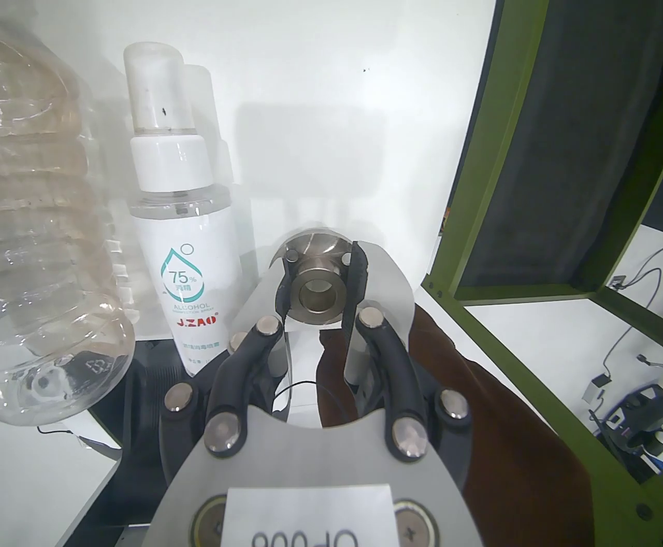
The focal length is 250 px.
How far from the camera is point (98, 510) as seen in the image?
442mm

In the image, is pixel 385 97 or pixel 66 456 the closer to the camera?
pixel 385 97

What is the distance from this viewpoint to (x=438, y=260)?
401mm

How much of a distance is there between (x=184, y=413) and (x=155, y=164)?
0.084 metres

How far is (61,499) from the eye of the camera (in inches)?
52.49

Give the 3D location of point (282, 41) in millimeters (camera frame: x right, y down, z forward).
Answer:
(-15, -92, 95)

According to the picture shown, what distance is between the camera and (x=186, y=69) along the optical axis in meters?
0.095

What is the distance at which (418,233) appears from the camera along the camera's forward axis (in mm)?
147

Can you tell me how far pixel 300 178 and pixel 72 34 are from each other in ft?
0.344

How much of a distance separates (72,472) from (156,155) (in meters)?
2.082

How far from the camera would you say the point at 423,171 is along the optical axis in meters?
0.129

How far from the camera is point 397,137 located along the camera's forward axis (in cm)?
11.9

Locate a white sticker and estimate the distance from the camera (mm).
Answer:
(311, 515), 45 mm

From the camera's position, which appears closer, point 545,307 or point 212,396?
point 212,396

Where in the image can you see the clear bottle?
(62, 311)

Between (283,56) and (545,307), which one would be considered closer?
(283,56)

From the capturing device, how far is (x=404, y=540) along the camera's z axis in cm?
4.3

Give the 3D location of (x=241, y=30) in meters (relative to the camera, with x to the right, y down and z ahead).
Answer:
(-0.030, -0.094, 0.091)

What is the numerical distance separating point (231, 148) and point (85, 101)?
60 millimetres
